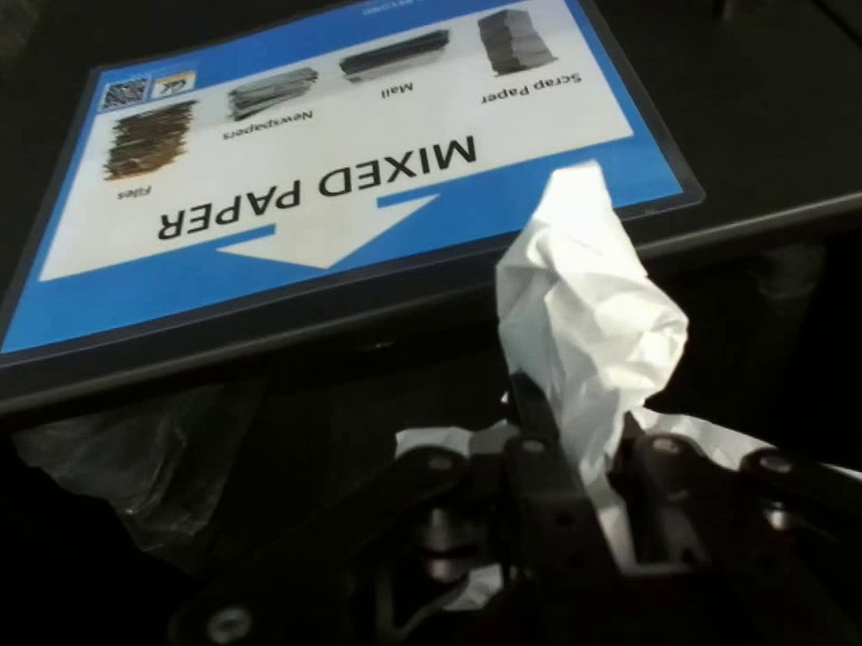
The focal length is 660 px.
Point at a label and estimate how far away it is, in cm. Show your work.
Location: (301, 153)
Edge pixels: (46, 221), (617, 73)
Apparent size = √((617 − 46)² + (221 − 73)²) = 590 px
Physical size ≈ 27.9 cm
Distance from the camera = focal length × physical size / apparent size = 660 × 27.9 / 590 = 31.2 cm
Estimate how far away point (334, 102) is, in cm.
33.1
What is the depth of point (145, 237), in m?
0.297
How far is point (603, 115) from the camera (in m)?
0.283
